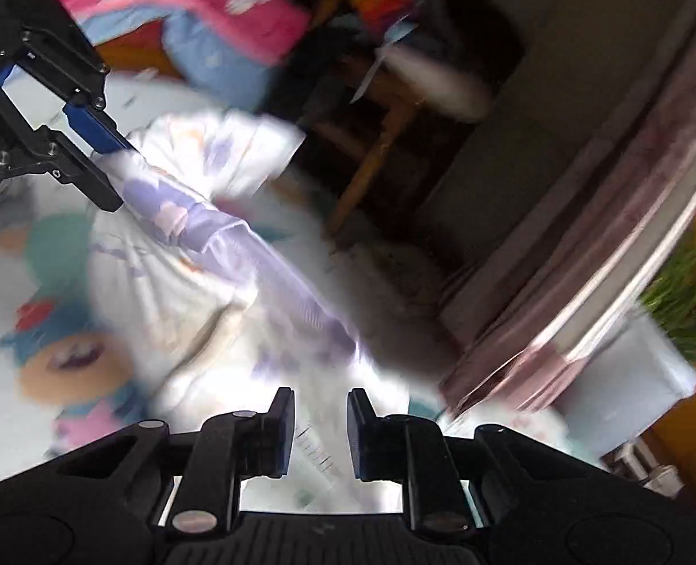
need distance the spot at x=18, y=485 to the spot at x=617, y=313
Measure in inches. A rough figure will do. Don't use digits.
thirty-two inches

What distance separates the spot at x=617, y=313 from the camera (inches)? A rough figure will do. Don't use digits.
twenty-six inches

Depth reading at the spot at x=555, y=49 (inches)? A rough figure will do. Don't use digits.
thirty-nine inches

